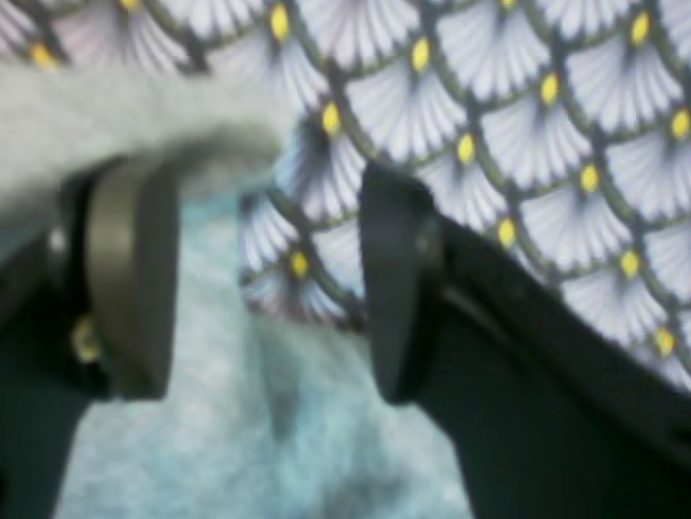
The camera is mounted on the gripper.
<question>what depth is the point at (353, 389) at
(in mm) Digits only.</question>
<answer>152</answer>
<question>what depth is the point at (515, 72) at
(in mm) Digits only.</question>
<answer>158</answer>
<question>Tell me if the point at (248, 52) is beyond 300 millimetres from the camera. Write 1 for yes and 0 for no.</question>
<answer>0</answer>
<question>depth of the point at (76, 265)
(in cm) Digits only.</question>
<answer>7.7</answer>
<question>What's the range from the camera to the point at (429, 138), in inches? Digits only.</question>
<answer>6.2</answer>
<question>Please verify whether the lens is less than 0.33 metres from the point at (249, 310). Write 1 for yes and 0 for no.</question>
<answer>1</answer>
